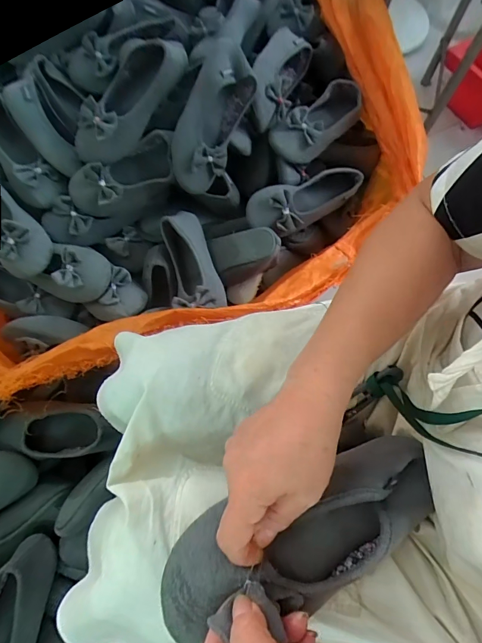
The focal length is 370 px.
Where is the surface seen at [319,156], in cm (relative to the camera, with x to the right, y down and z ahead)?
(16.7, -35.0, 78.8)

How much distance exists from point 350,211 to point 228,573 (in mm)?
700

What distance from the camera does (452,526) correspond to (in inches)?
10.10

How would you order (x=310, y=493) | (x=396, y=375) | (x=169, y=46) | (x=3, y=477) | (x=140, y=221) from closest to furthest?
(x=310, y=493) → (x=396, y=375) → (x=3, y=477) → (x=169, y=46) → (x=140, y=221)

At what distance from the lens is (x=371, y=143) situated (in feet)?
2.777

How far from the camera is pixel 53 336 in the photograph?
692 mm

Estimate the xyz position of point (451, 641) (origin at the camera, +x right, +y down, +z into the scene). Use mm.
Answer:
(164, 249, 289)

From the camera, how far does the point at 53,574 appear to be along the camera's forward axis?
0.559m

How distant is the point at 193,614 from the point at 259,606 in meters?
0.050

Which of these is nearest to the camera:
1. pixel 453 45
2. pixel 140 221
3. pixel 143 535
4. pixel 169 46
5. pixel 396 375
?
pixel 143 535

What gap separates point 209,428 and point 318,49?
0.931 meters

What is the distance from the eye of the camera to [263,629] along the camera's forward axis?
8.87 inches

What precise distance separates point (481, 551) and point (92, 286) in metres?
0.643

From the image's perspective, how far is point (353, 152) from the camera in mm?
820

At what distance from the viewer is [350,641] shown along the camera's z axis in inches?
11.67

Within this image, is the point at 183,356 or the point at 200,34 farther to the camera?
the point at 200,34

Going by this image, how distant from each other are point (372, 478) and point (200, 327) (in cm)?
22.5

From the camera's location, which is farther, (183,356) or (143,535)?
(183,356)

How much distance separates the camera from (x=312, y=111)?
31.10 inches

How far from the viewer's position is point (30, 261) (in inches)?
26.19

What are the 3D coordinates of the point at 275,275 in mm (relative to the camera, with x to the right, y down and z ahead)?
(69, -91, 731)

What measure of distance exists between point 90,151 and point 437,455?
27.03 inches

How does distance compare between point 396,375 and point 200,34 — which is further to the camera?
point 200,34
